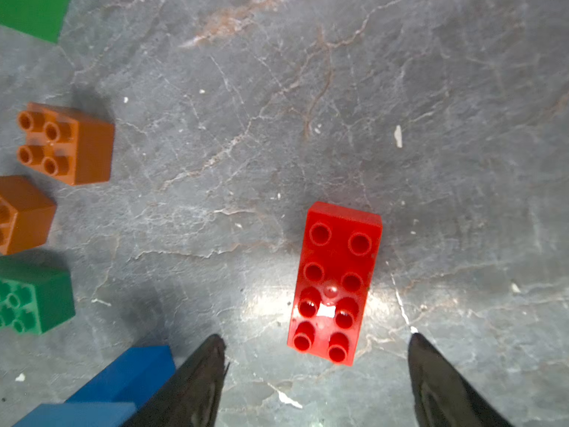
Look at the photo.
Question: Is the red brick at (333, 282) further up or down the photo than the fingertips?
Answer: In the photo, the red brick at (333, 282) appears further up.

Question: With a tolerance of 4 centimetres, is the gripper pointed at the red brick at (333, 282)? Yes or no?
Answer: Yes.

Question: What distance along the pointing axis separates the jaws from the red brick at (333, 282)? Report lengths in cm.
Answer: 1.5 centimetres ahead.

